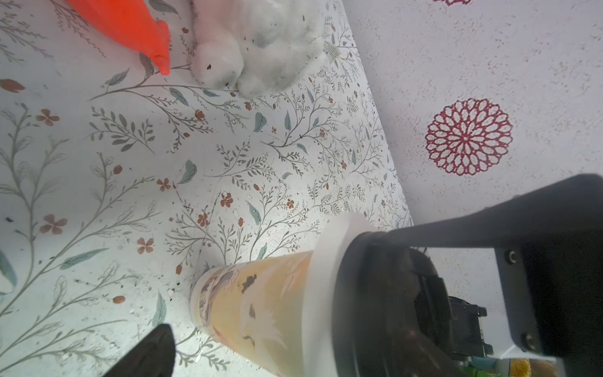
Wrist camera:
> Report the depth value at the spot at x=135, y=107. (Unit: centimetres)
Roughly 23.3 cm.
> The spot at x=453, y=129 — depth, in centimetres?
Looks like 64.1 cm.
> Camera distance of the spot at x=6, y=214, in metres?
It's roughly 0.158 m from the lens.
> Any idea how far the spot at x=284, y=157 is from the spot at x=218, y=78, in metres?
Close to 0.143 m.
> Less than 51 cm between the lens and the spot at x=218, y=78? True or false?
True
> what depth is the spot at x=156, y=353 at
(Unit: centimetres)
7.9 cm.
